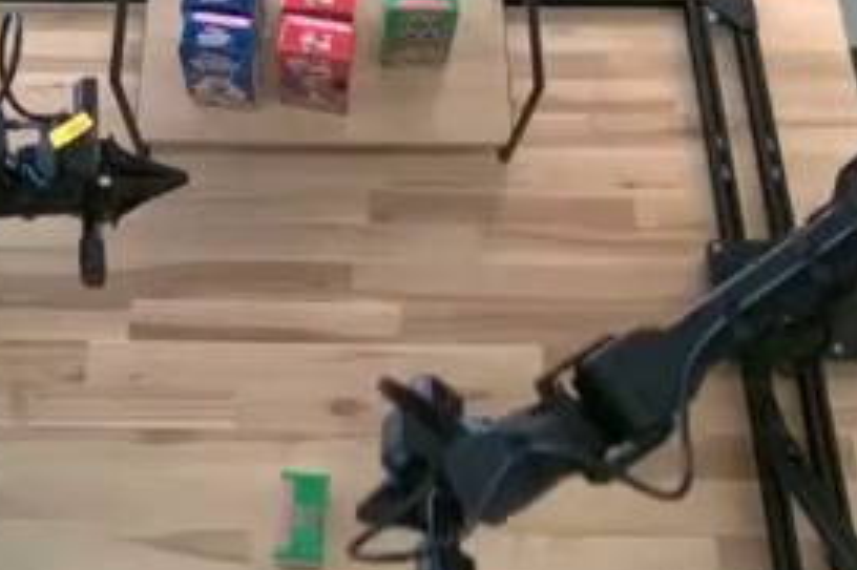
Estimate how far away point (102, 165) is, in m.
0.888
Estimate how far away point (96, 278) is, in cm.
84.0
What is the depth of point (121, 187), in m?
0.871
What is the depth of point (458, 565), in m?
0.721
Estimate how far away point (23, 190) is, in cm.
84.6
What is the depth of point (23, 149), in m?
0.859
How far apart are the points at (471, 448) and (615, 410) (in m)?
0.108
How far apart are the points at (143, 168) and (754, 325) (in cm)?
50.6
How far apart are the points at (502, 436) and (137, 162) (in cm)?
40.4
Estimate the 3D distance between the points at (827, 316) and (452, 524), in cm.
41.3
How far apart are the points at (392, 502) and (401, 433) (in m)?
0.095
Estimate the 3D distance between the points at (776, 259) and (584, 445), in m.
0.178
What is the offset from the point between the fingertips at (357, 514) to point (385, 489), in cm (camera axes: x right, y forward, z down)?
2.2, -2.1, -2.8
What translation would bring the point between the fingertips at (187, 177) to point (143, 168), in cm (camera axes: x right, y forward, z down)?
-3.7, -1.7, -0.9
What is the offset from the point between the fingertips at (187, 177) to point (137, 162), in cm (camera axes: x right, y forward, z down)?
-4.3, -1.7, -1.4
